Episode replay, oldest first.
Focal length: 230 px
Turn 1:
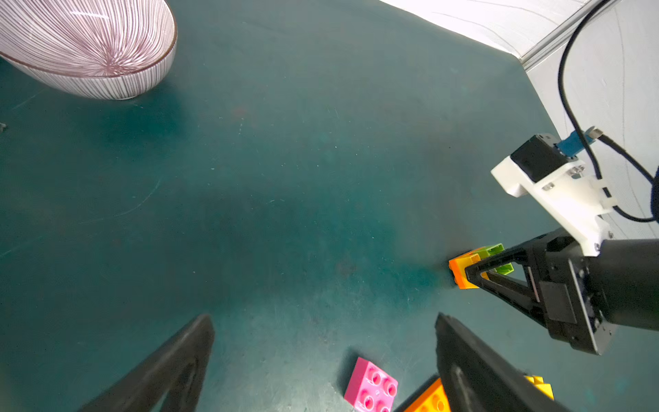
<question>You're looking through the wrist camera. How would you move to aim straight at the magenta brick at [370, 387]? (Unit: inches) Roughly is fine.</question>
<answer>right by 1, down by 5</answer>
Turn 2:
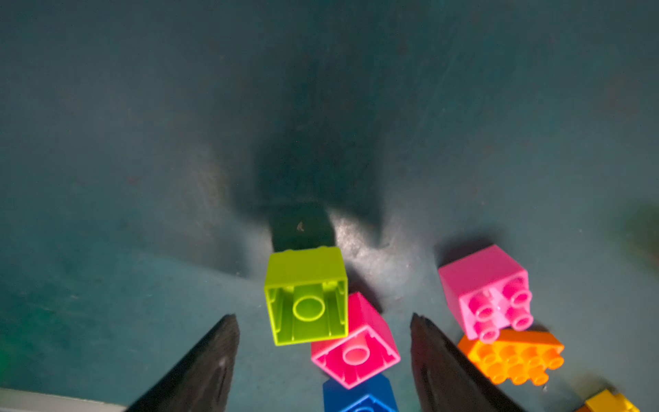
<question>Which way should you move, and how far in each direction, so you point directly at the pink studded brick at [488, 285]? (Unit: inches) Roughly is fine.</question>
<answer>right by 3, up by 0</answer>
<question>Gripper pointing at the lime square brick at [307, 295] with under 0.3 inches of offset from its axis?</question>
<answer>no</answer>
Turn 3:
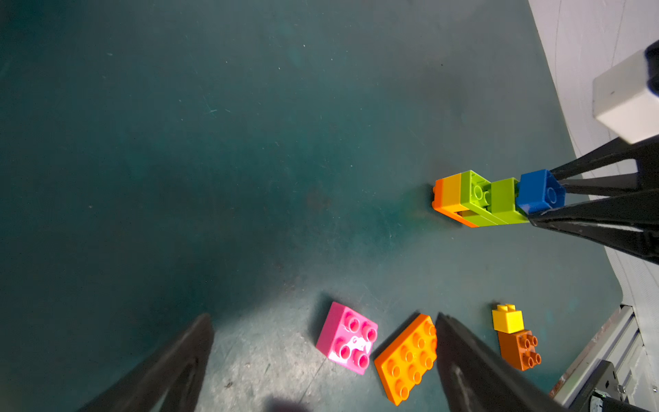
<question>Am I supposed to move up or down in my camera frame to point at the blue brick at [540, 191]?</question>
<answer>up</answer>
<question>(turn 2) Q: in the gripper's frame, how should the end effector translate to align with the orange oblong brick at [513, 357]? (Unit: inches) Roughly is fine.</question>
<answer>right by 4, down by 2</answer>
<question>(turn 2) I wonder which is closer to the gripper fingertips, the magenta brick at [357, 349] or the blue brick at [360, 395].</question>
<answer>magenta brick</answer>
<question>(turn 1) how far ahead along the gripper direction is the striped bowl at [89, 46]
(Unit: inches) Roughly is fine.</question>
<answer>7</answer>
